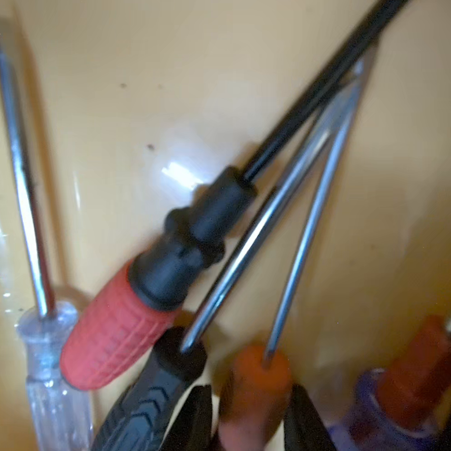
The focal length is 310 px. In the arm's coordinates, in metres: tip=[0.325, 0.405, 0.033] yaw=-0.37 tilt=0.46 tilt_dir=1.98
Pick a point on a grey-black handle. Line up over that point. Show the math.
Grey-black handle: pixel (142, 417)
Where the gripper would land: (239, 401)
Error right in the picture ≈ -0.023 m
Error up in the picture ≈ 0.000 m
Picture right, in the arm's axes = (cos(yaw), sin(yaw)) = (cos(-0.37), sin(-0.37)) = (0.932, -0.362)
Picture up, in the arm's axes = (-sin(yaw), cos(yaw)) = (0.362, 0.932)
Move = error right × picture right + error up × picture up = -0.023 × (0.932, -0.362) + 0.000 × (0.362, 0.932) = (-0.021, 0.008) m
Goal = tip + move = (0.325, 0.405) + (-0.021, 0.008) = (0.304, 0.413) m
Distance to move = √((-0.021)² + 0.008²) = 0.022 m
Lined up to begin with (within 0.02 m)? 0.022 ≥ 0.02, so no
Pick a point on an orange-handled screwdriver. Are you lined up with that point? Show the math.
Orange-handled screwdriver: pixel (254, 379)
Where the gripper would land: (239, 401)
Error right in the picture ≈ 0.007 m
Error up in the picture ≈ 0.012 m
Picture right, in the arm's axes = (cos(yaw), sin(yaw)) = (cos(-0.37), sin(-0.37)) = (0.932, -0.362)
Picture up, in the arm's axes = (-sin(yaw), cos(yaw)) = (0.362, 0.932)
Move = error right × picture right + error up × picture up = 0.007 × (0.932, -0.362) + 0.012 × (0.362, 0.932) = (0.011, 0.009) m
Goal = tip + move = (0.325, 0.405) + (0.011, 0.009) = (0.336, 0.414) m
Distance to move = √(0.011² + 0.009²) = 0.014 m
Lined up (within 0.02 m)? 0.014 < 0.02, so yes
